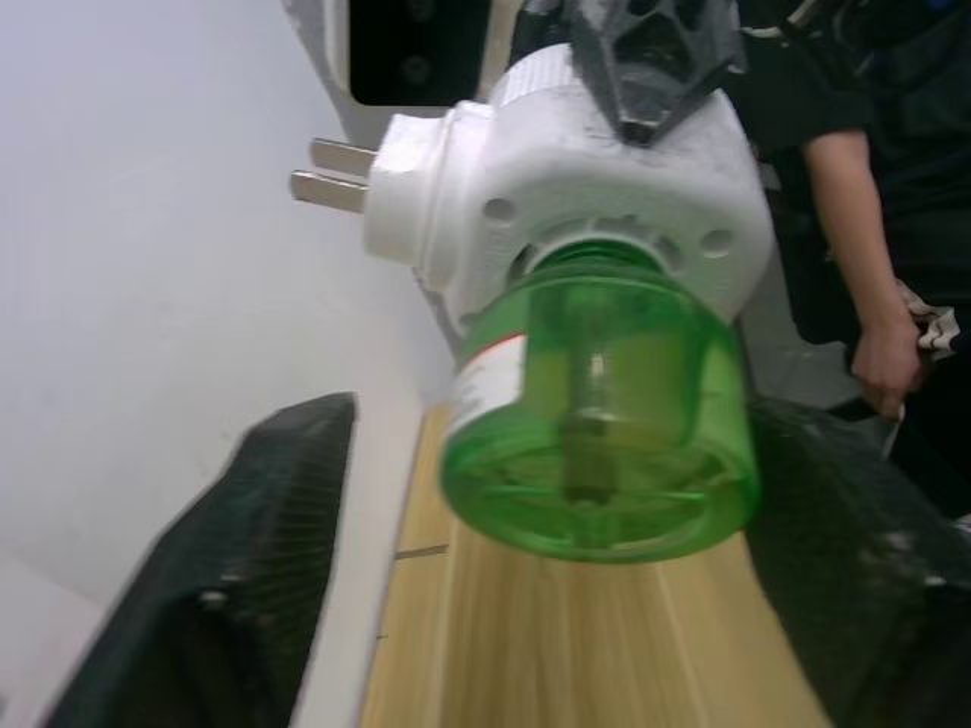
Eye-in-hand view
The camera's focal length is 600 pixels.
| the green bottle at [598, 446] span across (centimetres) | 3.9 |
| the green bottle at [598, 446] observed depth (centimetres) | 7.3 |
